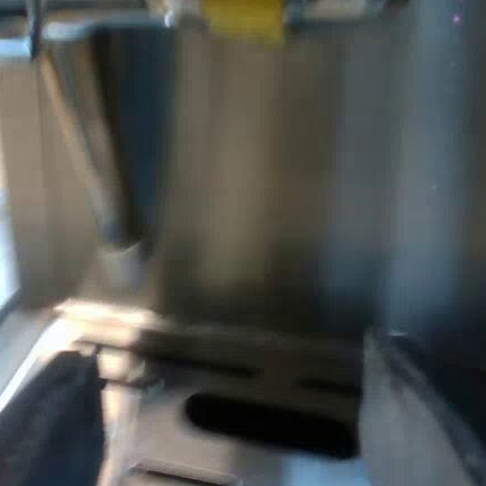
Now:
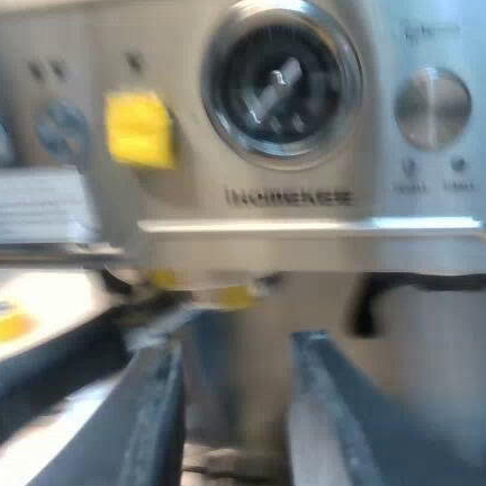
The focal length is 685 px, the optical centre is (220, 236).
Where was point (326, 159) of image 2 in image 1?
out of view
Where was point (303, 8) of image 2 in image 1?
out of view
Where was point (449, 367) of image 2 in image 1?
out of view
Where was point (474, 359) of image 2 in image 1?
out of view
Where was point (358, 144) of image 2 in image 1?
out of view
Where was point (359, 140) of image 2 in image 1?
out of view
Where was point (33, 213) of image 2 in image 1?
out of view
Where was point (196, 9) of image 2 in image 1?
out of view
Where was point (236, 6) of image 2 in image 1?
out of view
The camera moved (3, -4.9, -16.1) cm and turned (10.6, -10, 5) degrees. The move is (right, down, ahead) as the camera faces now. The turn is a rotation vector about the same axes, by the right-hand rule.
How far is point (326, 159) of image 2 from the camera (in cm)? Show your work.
Same point in image 1: out of view, so can't triangulate
Depth by eye ≈ 21.3 cm
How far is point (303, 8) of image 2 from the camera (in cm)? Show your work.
Same point in image 1: out of view, so can't triangulate
Depth by eye ≈ 19.9 cm
